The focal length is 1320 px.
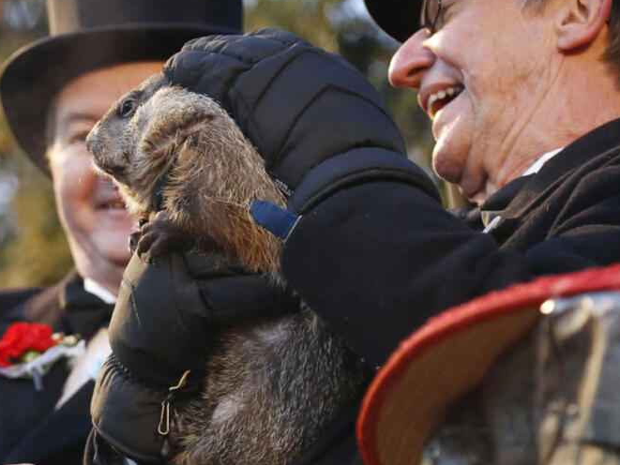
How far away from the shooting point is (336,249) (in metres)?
2.00

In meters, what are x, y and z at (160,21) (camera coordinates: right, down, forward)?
(-0.50, -0.71, 4.40)

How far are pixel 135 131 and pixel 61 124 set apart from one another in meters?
1.72

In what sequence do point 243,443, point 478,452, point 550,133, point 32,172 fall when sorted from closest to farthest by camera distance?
point 478,452 → point 243,443 → point 550,133 → point 32,172

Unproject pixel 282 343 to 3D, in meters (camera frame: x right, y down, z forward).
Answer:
(-0.05, 0.20, 2.39)

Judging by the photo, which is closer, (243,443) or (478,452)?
(478,452)

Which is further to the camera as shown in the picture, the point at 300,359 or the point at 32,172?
the point at 32,172

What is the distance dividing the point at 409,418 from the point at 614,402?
0.33m

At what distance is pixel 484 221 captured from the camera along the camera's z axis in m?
2.76

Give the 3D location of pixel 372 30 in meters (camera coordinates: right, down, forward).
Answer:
(0.30, -0.98, 6.48)

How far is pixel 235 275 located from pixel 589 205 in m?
0.62

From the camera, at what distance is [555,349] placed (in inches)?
54.5

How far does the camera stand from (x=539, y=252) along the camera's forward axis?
2051 mm

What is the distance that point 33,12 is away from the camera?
940cm

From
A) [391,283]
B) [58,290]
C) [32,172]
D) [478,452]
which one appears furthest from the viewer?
[32,172]

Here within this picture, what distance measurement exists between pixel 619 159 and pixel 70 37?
2367mm

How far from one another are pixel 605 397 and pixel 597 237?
0.77 metres

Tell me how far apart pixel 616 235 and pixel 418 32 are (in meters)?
1.09

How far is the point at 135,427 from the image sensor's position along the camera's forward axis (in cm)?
241

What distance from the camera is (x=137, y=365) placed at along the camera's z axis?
2.37 m

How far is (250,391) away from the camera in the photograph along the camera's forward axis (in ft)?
7.80

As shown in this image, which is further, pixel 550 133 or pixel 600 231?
pixel 550 133

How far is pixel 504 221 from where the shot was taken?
248 centimetres
